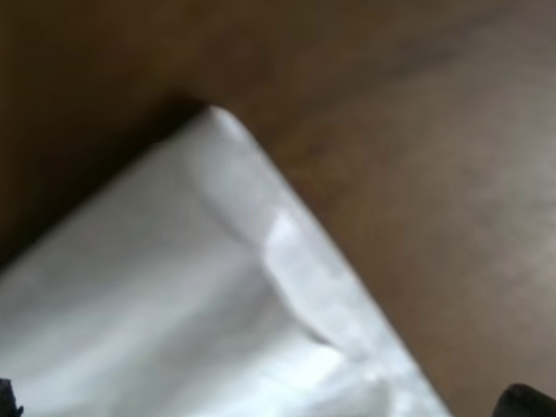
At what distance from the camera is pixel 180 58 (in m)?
0.141

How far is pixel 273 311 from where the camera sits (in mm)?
165

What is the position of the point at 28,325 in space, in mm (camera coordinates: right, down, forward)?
(-83, 39, 164)

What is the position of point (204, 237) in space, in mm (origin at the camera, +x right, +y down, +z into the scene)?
(-23, 9, 157)

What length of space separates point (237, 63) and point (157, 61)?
22 millimetres

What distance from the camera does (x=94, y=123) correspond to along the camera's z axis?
14.6 cm

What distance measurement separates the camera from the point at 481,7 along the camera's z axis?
0.141 m

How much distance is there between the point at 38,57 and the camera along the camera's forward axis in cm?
14.0

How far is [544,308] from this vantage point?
0.553ft

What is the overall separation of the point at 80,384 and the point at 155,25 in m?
0.121

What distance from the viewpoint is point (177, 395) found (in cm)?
17.4

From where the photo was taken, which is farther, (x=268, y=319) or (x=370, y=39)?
(x=268, y=319)

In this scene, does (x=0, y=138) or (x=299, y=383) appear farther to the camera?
(x=299, y=383)

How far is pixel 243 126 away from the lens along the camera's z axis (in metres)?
0.148

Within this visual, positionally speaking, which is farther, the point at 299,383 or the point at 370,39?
the point at 299,383

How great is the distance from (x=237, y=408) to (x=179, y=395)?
0.021 metres

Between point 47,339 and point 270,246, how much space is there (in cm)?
8.2

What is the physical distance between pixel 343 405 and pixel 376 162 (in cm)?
8.6

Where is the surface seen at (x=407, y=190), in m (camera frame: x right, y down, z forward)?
(0.039, -0.005, 0.155)

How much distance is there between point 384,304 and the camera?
0.166 m

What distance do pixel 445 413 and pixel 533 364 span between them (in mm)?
34
